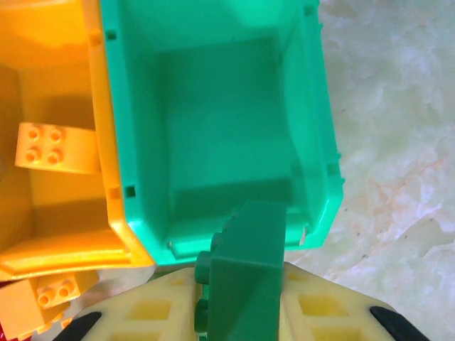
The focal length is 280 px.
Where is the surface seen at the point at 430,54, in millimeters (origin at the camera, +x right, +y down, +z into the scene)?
(166, -96, 226)

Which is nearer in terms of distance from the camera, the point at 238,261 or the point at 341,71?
the point at 238,261

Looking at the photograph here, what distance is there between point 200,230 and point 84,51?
165mm

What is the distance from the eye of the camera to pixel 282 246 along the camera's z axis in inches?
3.11

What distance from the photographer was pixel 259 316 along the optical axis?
2.71 inches

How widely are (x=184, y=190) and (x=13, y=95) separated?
16.0 centimetres

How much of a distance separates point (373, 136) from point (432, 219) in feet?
0.275

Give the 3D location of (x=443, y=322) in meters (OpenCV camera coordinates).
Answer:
(0.176, 0.125, 0.225)

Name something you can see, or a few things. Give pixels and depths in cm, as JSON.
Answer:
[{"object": "yellow-orange bin", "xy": [43, 206], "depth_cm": 23.3}, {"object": "green brick", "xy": [245, 264], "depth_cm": 6.8}, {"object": "green bin", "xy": [227, 121], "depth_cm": 22.9}, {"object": "yellow four-stud brick", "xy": [50, 149], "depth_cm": 19.4}]

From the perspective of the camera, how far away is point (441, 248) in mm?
226

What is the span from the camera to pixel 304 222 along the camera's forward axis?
188mm

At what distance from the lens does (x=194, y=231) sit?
194 millimetres

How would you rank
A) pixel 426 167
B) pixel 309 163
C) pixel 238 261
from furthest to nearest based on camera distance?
pixel 426 167, pixel 309 163, pixel 238 261

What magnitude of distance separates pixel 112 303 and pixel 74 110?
21.2cm

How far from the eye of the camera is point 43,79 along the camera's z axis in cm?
23.2

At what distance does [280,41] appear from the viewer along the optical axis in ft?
0.681

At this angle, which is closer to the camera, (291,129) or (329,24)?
(291,129)

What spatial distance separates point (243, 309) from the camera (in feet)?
0.228
